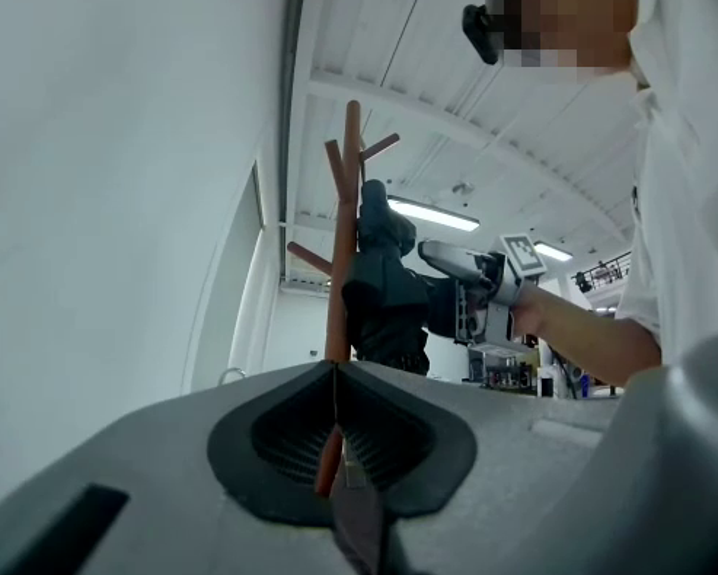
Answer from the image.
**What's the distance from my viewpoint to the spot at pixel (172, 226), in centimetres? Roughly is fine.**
About 45 cm from the camera.

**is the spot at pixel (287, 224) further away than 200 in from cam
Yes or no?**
No.

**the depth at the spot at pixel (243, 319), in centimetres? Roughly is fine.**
It's 231 cm away.

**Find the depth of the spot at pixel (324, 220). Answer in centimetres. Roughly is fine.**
It's roughly 295 cm from the lens.

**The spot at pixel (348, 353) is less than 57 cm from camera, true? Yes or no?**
Yes.

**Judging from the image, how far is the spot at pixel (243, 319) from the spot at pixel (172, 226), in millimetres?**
Around 2095 mm.

